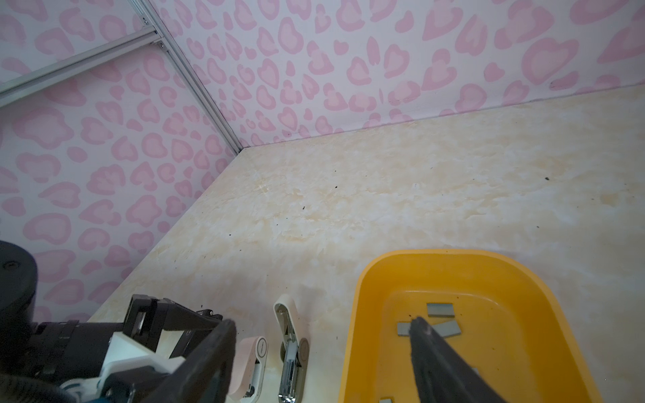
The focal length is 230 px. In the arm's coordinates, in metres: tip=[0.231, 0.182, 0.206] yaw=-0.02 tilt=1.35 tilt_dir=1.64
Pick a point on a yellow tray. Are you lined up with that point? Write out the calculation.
Yellow tray: pixel (454, 258)
Going straight down, the gripper lands: below the picture
Error right in the picture ≈ 0.094 m
Error up in the picture ≈ 0.102 m
Picture right, in the arm's axes = (cos(yaw), sin(yaw)) = (cos(-0.02), sin(-0.02)) = (1.000, -0.020)
Picture up, in the arm's axes = (-sin(yaw), cos(yaw)) = (0.020, 1.000)
Move = error right × picture right + error up × picture up = 0.094 × (1.000, -0.020) + 0.102 × (0.020, 1.000) = (0.096, 0.100) m
New position = tip + move = (0.231, 0.182) + (0.096, 0.100) = (0.327, 0.282) m
Distance to move = √(0.096² + 0.100²) = 0.139 m
Lined up (within 0.02 m)? 0.139 ≥ 0.02, so no
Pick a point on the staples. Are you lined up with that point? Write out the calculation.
Staples: pixel (440, 310)
Going straight down, the gripper lands: below the picture
Error right in the picture ≈ 0.068 m
Error up in the picture ≈ 0.079 m
Picture right, in the arm's axes = (cos(yaw), sin(yaw)) = (cos(-0.02), sin(-0.02)) = (1.000, -0.020)
Picture up, in the arm's axes = (-sin(yaw), cos(yaw)) = (0.020, 1.000)
Move = error right × picture right + error up × picture up = 0.068 × (1.000, -0.020) + 0.079 × (0.020, 1.000) = (0.070, 0.078) m
New position = tip + move = (0.231, 0.182) + (0.070, 0.078) = (0.301, 0.260) m
Distance to move = √(0.070² + 0.078²) = 0.105 m
Lined up (within 0.02 m)? 0.105 ≥ 0.02, so no
